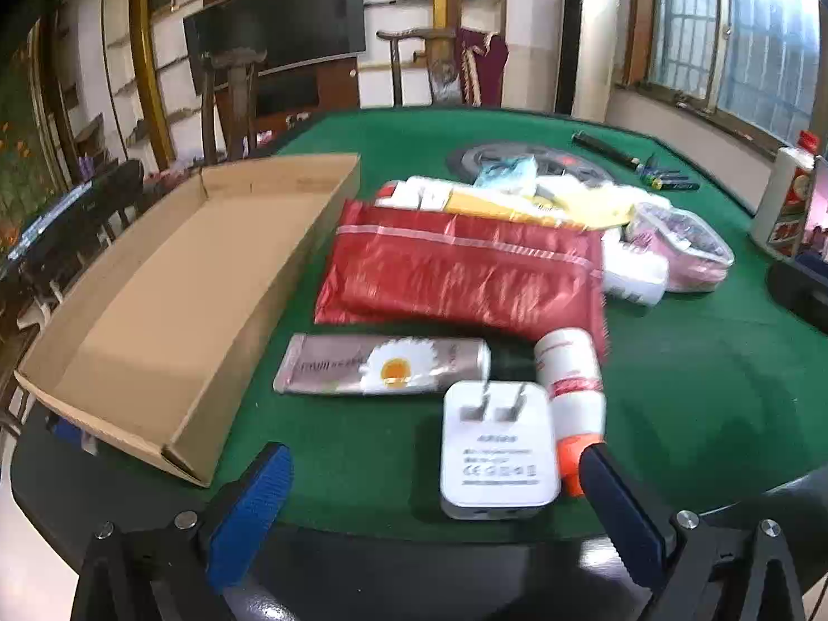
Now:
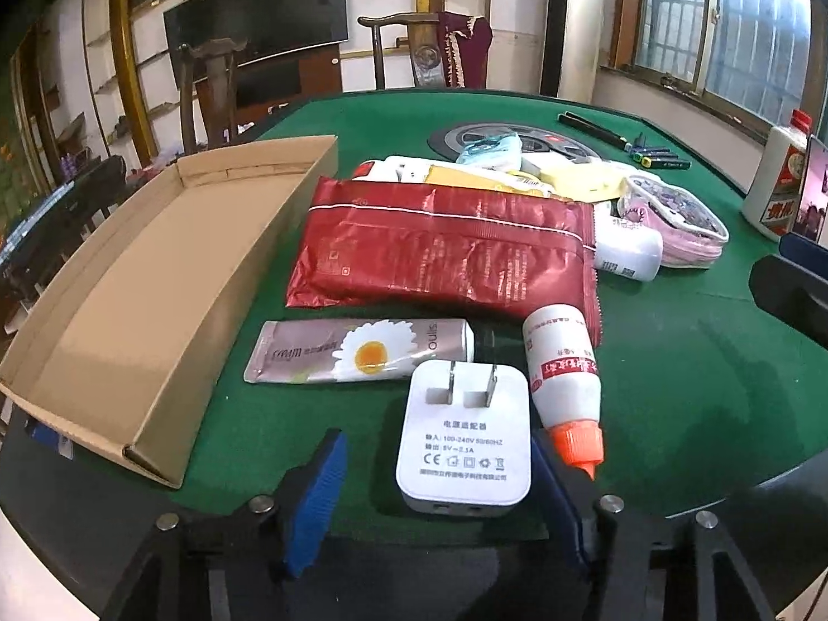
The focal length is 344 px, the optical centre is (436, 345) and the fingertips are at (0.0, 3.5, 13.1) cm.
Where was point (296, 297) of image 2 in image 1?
[324, 313]
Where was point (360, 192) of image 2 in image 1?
[385, 218]
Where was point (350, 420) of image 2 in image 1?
[379, 431]
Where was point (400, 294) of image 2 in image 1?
[422, 315]
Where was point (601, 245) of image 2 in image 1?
[609, 272]
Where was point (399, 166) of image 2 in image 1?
[420, 188]
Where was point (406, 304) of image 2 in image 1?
[428, 324]
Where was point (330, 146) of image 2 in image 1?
[354, 166]
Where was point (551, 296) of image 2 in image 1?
[562, 320]
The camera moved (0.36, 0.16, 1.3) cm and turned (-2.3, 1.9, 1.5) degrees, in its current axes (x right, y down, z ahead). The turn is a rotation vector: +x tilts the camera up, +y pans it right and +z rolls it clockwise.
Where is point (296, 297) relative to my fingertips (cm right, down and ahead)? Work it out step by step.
Same point in image 1: (324, 313)
Lens distortion: too large to triangulate
Estimated depth ≈ 15.3 cm
Right of the camera ≈ -6.7 cm
Down from the camera ≈ -2.3 cm
Offset = (right, down, depth) - fingertips = (-6.7, -2.3, 15.3) - (0.0, 3.5, 13.1) = (-6.7, -5.8, 2.2) cm
If I closed now, would that point be between the fingertips? no
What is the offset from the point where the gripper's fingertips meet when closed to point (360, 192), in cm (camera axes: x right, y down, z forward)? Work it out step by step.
Same point in image 1: (385, 218)
Lens distortion: too large to triangulate
Estimated depth ≈ 16.3 cm
Right of the camera ≈ -3.9 cm
Down from the camera ≈ -7.9 cm
Offset = (right, down, depth) - fingertips = (-3.9, -7.9, 16.3) - (0.0, 3.5, 13.1) = (-3.9, -11.4, 3.2) cm
If I closed now, would that point be between the fingertips? no
